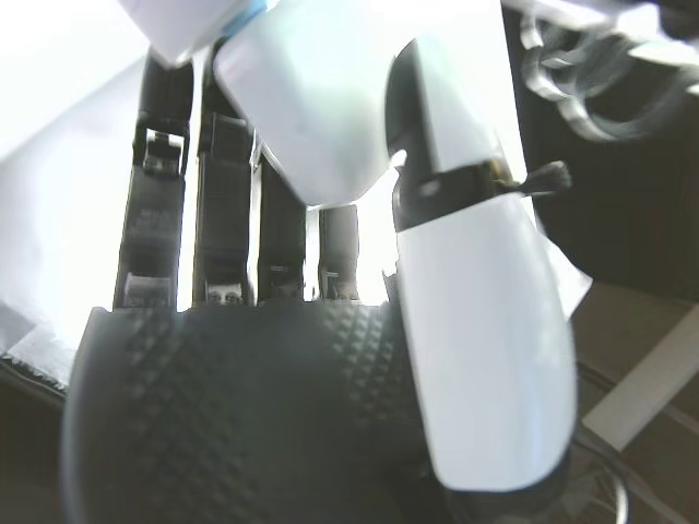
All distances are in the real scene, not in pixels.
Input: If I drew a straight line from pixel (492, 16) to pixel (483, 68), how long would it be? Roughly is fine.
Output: They're about 0.07 m apart.
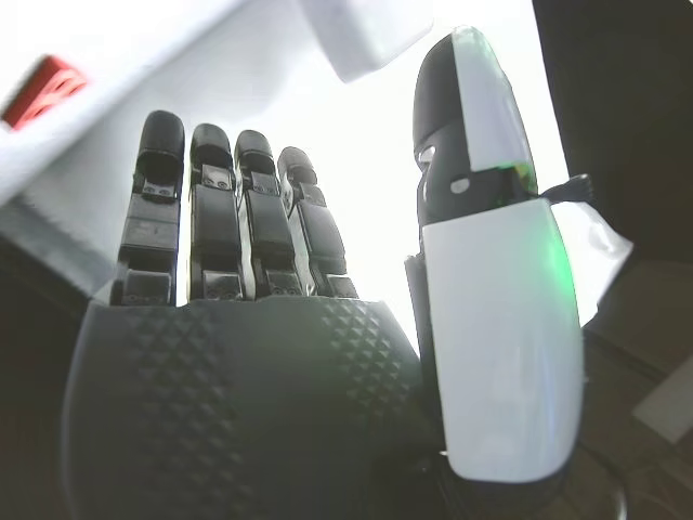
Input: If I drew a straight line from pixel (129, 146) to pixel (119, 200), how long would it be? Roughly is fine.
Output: They're about 0.06 m apart.
